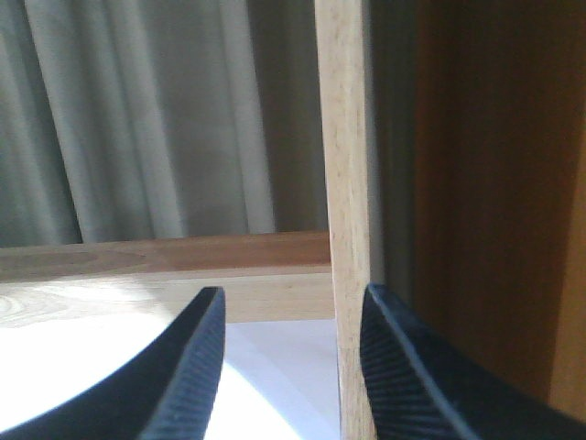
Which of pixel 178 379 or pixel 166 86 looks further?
pixel 166 86

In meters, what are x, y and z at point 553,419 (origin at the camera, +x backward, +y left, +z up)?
(-0.062, -0.036, -0.029)

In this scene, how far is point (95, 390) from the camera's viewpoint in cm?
7.1

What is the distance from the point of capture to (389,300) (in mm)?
104

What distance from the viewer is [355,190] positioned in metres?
0.149

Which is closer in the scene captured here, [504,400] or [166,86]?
[504,400]

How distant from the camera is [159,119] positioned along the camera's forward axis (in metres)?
0.607

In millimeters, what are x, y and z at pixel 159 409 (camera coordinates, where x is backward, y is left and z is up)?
(-65, 19, -29)

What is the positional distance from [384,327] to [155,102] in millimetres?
567

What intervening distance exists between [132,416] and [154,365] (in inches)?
0.60

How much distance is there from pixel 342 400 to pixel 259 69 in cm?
46.9

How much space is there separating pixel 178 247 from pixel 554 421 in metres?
0.469

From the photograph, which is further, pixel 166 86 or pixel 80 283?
pixel 166 86

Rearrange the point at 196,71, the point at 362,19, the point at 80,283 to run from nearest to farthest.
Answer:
the point at 362,19, the point at 80,283, the point at 196,71

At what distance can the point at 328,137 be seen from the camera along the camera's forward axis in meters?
0.146

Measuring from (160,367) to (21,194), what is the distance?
67.8 centimetres

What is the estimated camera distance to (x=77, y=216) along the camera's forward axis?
65.2 cm

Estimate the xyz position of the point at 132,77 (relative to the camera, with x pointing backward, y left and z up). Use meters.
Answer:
(-0.588, 0.207, 0.167)

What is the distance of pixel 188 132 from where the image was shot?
24.10 inches

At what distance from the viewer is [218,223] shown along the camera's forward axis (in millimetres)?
652

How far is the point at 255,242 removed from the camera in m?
0.494

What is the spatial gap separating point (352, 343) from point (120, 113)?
0.528 m

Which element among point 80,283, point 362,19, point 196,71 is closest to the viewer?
point 362,19
